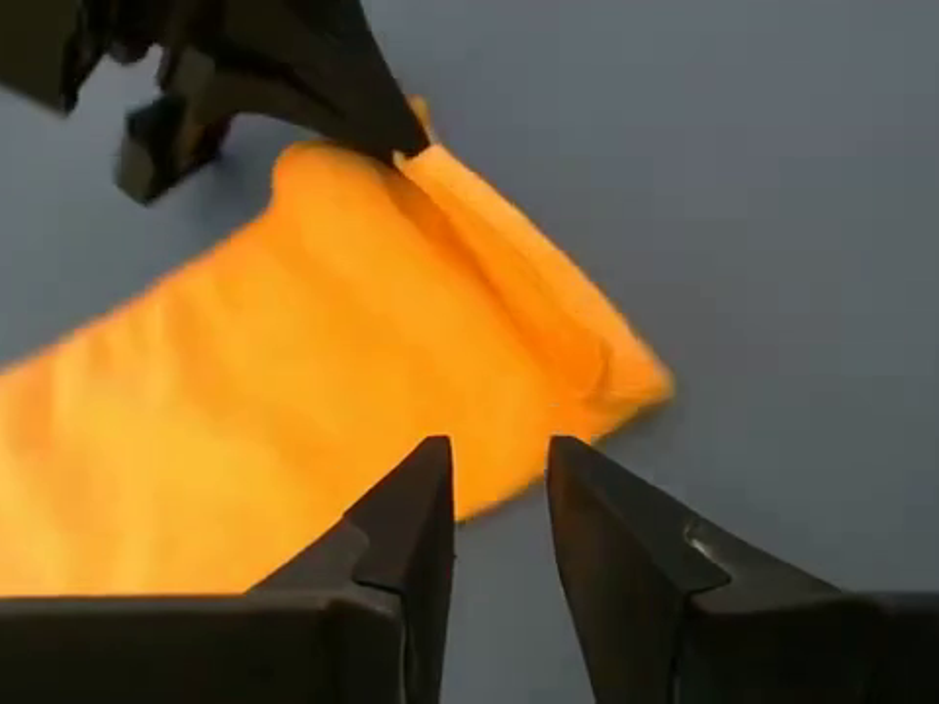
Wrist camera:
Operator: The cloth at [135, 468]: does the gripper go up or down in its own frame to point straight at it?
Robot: Down
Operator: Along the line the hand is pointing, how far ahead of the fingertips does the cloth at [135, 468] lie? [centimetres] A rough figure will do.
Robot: Approximately 11 cm
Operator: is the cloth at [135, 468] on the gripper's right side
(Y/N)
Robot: N
